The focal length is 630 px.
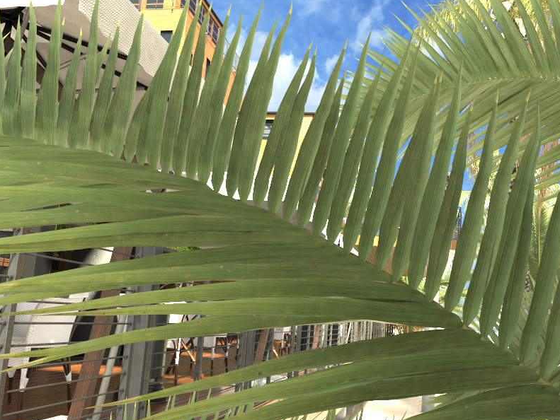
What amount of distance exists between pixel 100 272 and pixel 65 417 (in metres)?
3.25

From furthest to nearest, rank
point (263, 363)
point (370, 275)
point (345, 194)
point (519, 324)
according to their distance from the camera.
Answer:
point (519, 324) → point (345, 194) → point (370, 275) → point (263, 363)

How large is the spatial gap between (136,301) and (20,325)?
4.26 metres

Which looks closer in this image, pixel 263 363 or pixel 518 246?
pixel 263 363

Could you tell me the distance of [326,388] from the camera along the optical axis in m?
0.34

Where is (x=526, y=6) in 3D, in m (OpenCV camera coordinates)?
(6.02, -4.99, 15.13)

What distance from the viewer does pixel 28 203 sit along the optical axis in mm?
591

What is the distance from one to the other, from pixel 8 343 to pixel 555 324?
1804mm

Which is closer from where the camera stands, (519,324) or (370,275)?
(370,275)

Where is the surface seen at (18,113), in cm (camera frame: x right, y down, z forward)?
(-34, -12, 82)

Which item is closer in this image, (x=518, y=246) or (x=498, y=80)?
(x=518, y=246)

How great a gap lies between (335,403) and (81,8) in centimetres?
206

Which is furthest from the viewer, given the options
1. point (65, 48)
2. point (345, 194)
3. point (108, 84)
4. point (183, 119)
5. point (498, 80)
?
point (65, 48)

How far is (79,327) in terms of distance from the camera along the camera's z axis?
24.4 ft

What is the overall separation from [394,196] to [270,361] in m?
0.27

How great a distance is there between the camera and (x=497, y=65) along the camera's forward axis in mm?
1531

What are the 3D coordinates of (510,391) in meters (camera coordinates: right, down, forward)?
(0.16, 0.13, 0.44)

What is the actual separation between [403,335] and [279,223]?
0.16m

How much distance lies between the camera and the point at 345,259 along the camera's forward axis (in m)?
0.53

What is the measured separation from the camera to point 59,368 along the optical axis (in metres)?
6.55

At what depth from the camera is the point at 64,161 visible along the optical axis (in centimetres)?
63

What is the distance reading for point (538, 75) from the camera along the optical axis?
141 cm

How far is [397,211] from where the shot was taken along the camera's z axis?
597 millimetres
